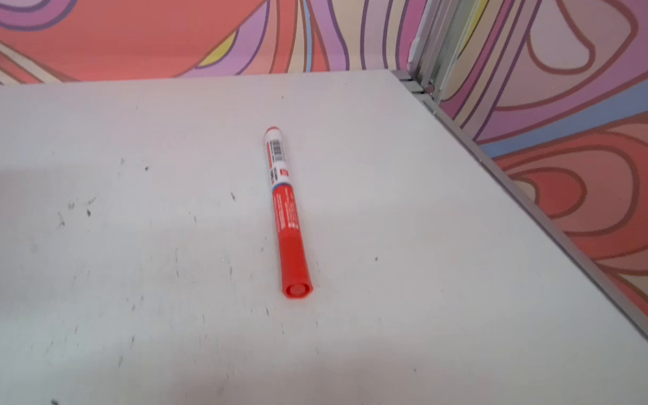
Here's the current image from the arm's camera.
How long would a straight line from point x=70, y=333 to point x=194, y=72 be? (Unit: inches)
Roughly 13 in
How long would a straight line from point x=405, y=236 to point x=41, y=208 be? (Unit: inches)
Roughly 9 in
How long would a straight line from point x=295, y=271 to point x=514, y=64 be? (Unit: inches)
Roughly 12 in
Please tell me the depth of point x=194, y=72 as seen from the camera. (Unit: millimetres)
Roughly 403 mm
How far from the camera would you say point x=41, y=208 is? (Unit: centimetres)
Roughly 20 cm
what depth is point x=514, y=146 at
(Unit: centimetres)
Roughly 39 cm
